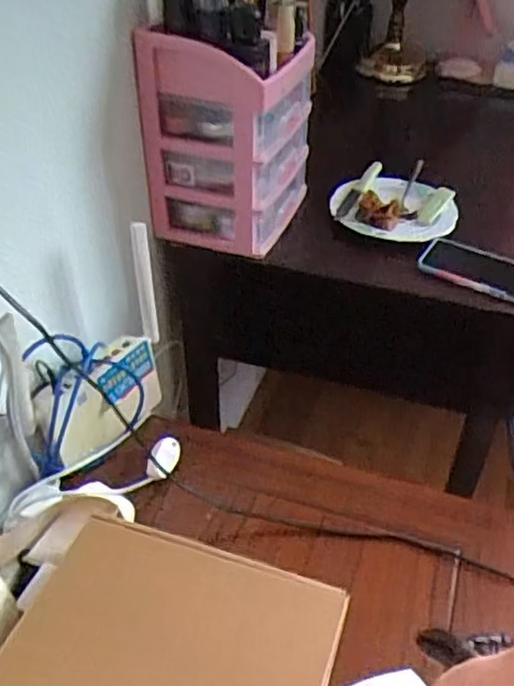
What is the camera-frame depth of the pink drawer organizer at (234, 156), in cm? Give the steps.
Edge pixels: (222, 49), (222, 252)
Real size parallel to the image plane ≈ 27.4 cm
Size in the image = 252 - 49 = 203 px
Focal length ≈ 650 px
Distance from the camera = focal length * real size / size in the image = 650 * 27.4 / 203 = 87.7 cm
